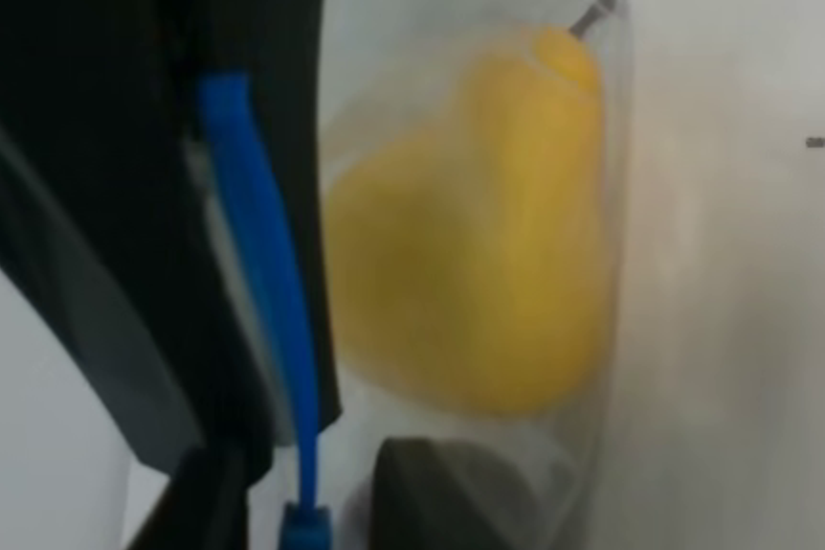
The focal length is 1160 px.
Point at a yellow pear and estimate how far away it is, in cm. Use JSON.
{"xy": [466, 234], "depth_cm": 21.7}
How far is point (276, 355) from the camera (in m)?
0.117
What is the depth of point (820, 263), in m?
0.211
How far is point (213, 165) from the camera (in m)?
0.107
